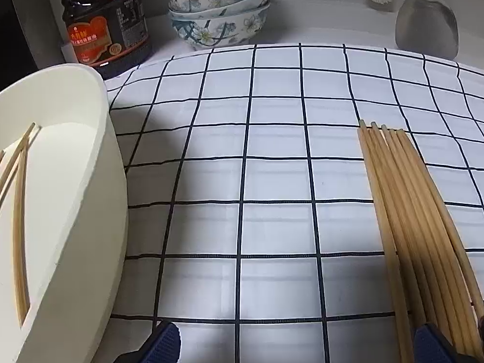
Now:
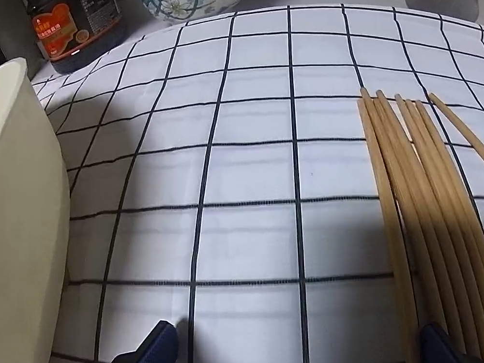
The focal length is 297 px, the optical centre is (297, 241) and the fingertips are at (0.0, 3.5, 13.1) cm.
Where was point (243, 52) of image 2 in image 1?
[264, 83]
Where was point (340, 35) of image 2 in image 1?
[342, 72]
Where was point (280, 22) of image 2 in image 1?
[294, 58]
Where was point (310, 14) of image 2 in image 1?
[317, 52]
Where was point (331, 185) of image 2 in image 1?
[338, 192]
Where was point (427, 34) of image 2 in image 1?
[411, 72]
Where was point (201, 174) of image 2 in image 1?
[239, 179]
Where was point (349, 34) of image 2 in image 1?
[349, 72]
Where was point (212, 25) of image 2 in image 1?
[236, 55]
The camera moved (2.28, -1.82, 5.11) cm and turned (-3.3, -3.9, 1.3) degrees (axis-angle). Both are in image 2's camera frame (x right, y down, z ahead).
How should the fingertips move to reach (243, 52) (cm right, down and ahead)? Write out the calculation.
In image 1: (264, 83)
Lens distortion: too large to triangulate
Depth by eye ≈ 18.9 cm
Right of the camera ≈ -4.1 cm
Down from the camera ≈ -14.3 cm
From the fingertips = (right, down, depth) − fingertips = (-4.1, -14.3, 18.9) − (0.0, 3.5, 13.1) = (-4.1, -17.8, 5.8) cm
Would closing now pinch that exact spot? no
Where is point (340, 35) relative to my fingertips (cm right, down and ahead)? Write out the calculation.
In image 1: (342, 72)
Lens distortion: too large to triangulate
Depth by eye ≈ 19.3 cm
Right of the camera ≈ 3.4 cm
Down from the camera ≈ -16.4 cm
From the fingertips = (right, down, depth) − fingertips = (3.4, -16.4, 19.3) − (0.0, 3.5, 13.1) = (3.4, -19.9, 6.2) cm
Would closing now pinch that exact spot? no
